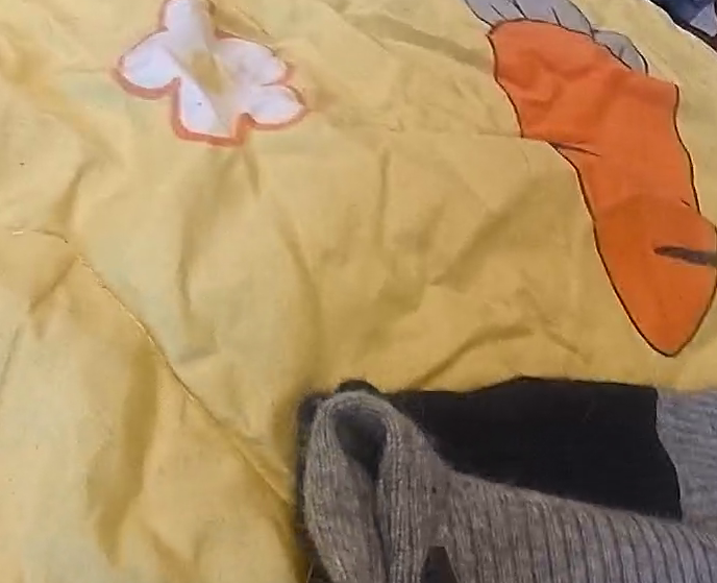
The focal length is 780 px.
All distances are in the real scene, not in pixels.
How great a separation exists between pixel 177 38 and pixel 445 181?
9.8 cm

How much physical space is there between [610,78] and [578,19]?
0.049 m

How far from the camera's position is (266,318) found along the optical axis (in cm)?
19.8

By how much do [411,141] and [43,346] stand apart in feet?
0.432

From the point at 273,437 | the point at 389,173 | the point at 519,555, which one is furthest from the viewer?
the point at 389,173

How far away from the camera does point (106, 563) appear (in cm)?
15.3

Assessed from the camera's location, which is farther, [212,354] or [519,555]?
[212,354]

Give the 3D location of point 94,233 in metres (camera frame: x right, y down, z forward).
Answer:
(-0.068, -0.016, 0.194)

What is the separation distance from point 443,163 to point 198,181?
0.080 meters

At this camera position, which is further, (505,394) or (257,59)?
(257,59)

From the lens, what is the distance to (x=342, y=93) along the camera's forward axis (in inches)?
9.88

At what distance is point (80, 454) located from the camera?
16.4 cm

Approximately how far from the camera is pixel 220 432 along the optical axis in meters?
0.179

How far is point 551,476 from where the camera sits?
198 millimetres

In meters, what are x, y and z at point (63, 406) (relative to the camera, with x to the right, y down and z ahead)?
(-0.068, 0.025, 0.168)

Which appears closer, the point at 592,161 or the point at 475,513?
the point at 475,513

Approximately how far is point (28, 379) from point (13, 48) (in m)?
0.117

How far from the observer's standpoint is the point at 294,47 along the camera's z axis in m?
0.257

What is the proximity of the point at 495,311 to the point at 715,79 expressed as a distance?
0.233 metres

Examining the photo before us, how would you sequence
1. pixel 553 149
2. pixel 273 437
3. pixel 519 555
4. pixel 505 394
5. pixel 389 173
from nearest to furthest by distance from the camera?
pixel 519 555 < pixel 273 437 < pixel 505 394 < pixel 389 173 < pixel 553 149

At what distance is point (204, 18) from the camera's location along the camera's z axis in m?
0.248

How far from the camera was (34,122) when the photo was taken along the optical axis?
0.683 feet

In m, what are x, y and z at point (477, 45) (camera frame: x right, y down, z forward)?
(0.047, -0.100, 0.302)
